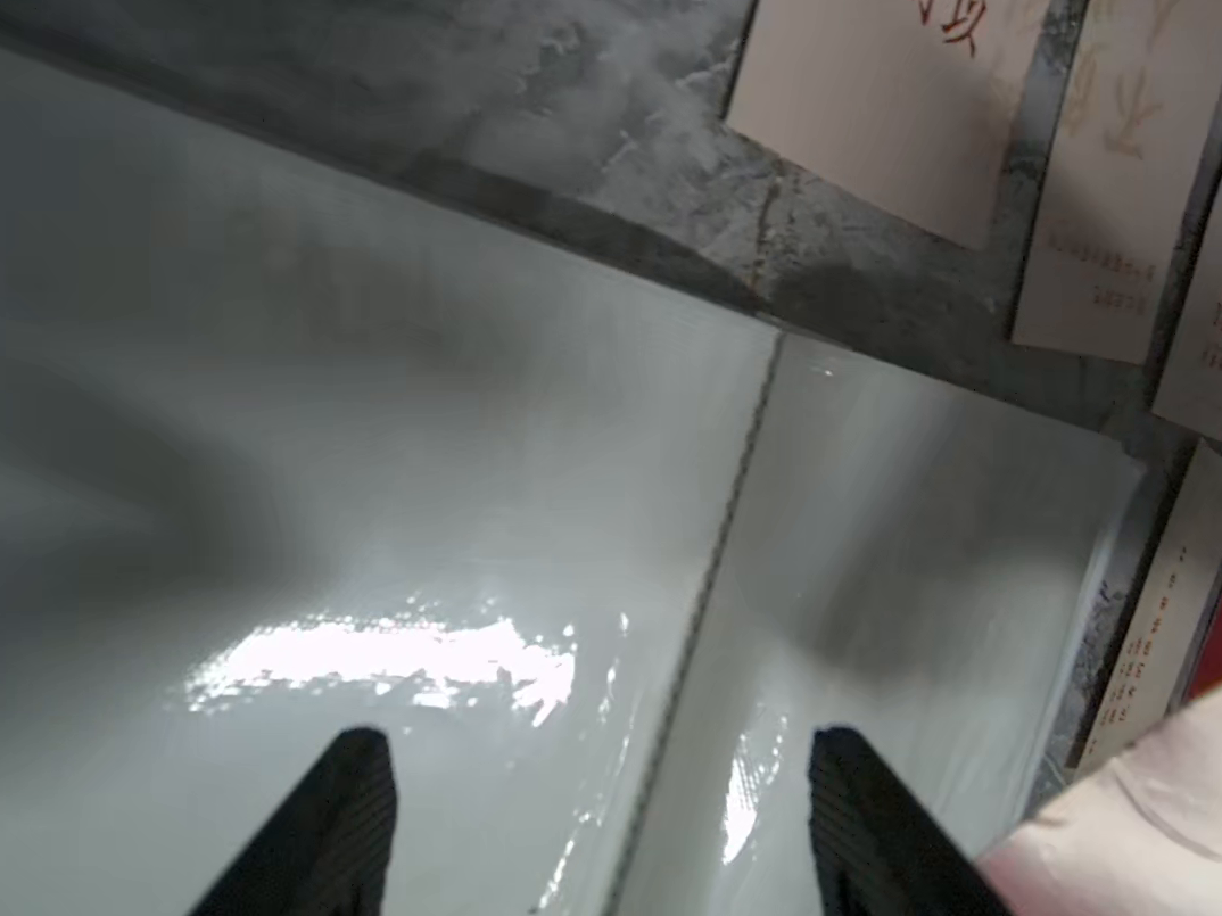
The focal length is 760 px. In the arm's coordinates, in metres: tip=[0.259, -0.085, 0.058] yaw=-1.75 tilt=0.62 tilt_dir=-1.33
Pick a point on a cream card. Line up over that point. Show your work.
Cream card: pixel (1159, 30)
Going straight down, the gripper lands at: (472, 614)
Gap right in the picture ≈ 0.238 m
Gap up in the picture ≈ 0.106 m
Picture right, in the arm's axes = (cos(yaw), sin(yaw)) = (cos(-1.75), sin(-1.75)) = (-0.178, -0.984)
Picture up, in the arm's axes = (-sin(yaw), cos(yaw)) = (0.984, -0.178)
Move = gap right × picture right + gap up × picture up = 0.238 × (-0.178, -0.984) + 0.106 × (0.984, -0.178) = (0.062, -0.253) m
Goal = tip + move = (0.259, -0.085) + (0.062, -0.253) = (0.321, -0.338) m
Length of the move = √(0.062² + (-0.253)²) = 0.260 m
Lined up already (within 0.02 m)? 0.260 ≥ 0.02, so no
